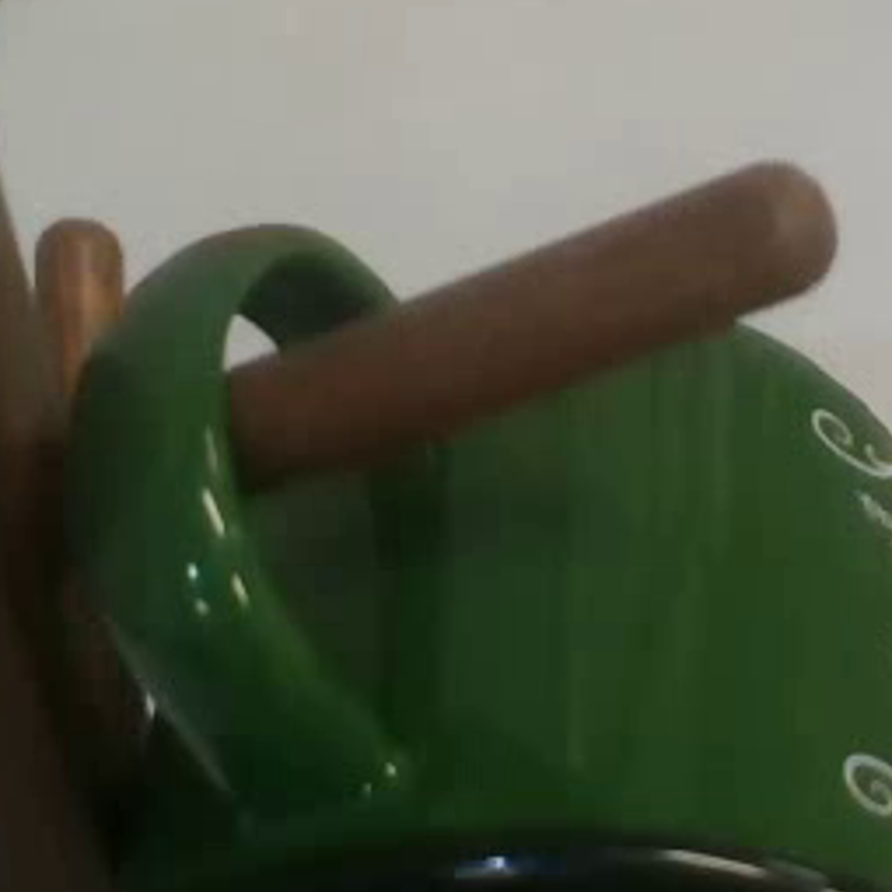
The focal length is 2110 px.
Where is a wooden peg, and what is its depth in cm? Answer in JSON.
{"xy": [526, 327], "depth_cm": 14.1}
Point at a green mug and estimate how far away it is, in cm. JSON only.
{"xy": [603, 666], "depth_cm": 15.2}
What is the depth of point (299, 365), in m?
0.148
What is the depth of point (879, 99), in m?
0.578
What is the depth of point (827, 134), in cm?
56.8
